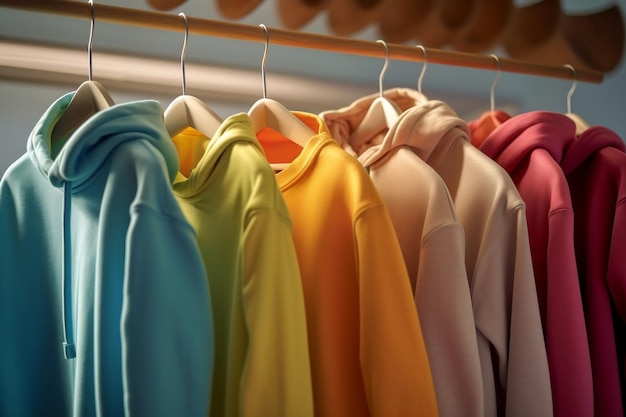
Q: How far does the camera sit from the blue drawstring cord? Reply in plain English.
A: That's 5.0 feet.
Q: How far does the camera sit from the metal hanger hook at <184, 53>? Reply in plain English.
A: That's 5.7 feet.
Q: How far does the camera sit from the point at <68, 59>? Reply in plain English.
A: That's 6.5 feet.
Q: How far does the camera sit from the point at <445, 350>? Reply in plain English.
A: That's 5.1 feet.
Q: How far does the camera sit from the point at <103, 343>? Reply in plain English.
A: That's 4.7 feet.
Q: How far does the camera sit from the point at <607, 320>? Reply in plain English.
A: That's 5.5 feet.
